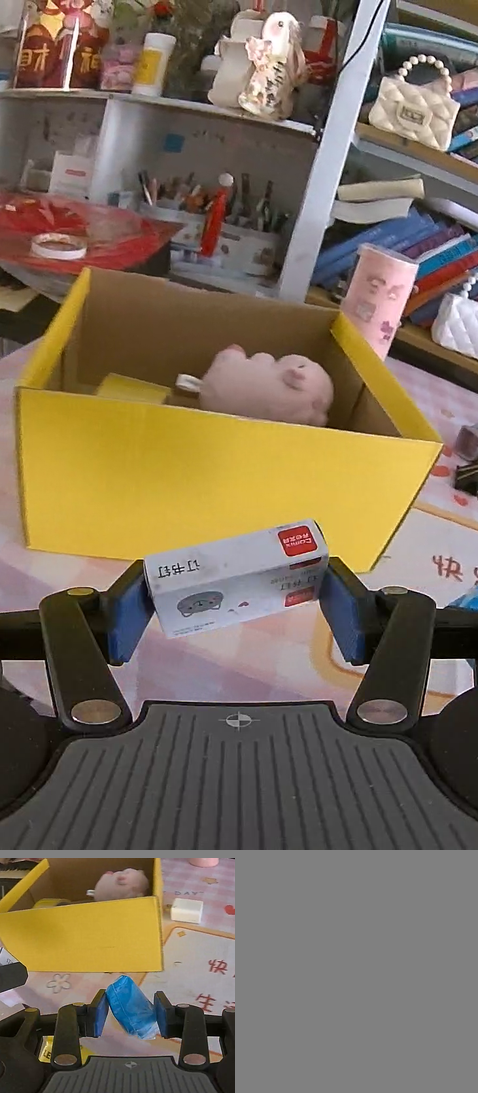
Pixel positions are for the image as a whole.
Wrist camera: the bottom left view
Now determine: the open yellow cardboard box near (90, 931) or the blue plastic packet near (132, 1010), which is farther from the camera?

open yellow cardboard box

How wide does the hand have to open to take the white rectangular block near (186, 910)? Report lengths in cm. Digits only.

5

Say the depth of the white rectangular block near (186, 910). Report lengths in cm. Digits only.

36

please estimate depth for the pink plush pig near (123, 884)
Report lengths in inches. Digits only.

13

